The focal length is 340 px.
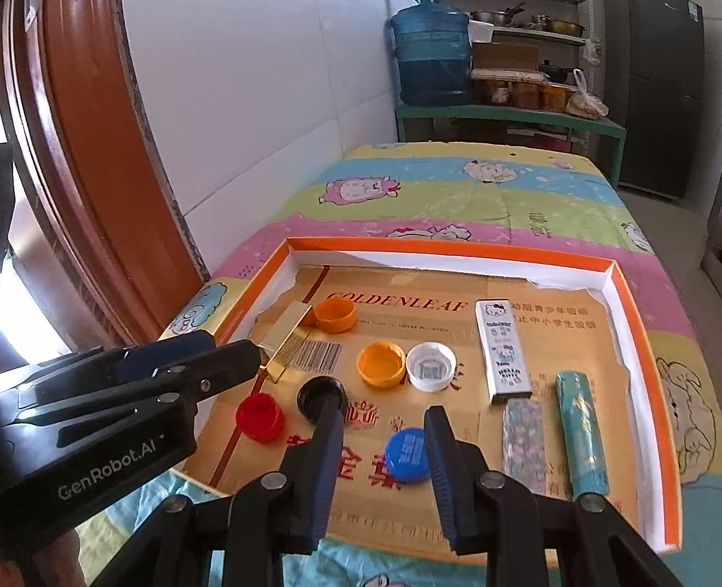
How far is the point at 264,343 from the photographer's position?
0.224m

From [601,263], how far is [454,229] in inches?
6.22

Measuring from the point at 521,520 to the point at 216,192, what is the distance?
0.411m

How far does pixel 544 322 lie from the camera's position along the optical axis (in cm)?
22.5

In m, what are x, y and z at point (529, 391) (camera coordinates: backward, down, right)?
(-0.170, 0.055, 0.097)

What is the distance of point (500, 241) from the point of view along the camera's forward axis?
0.319 metres

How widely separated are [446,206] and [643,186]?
2.115 meters

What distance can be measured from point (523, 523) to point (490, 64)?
1308 mm

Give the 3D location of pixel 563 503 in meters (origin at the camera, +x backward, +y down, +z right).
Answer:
(-0.060, 0.052, 0.050)

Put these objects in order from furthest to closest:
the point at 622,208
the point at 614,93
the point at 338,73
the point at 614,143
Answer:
the point at 614,93, the point at 614,143, the point at 338,73, the point at 622,208

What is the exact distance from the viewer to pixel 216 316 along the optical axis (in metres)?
0.297

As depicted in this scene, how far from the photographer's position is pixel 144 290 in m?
0.290

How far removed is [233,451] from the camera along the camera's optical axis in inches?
7.34

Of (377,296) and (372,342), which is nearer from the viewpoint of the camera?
(372,342)

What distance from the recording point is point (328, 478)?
0.084 m

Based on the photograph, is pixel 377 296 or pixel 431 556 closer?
pixel 431 556

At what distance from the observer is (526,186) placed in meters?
0.425

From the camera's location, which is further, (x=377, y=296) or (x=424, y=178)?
(x=424, y=178)

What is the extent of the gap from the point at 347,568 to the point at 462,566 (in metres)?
0.058

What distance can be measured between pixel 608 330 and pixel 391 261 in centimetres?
19.2

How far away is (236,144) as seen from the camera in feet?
1.256

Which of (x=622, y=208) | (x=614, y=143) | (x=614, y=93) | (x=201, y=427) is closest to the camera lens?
(x=201, y=427)

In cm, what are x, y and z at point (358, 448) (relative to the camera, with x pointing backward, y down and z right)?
(-17.7, 8.8, -0.2)
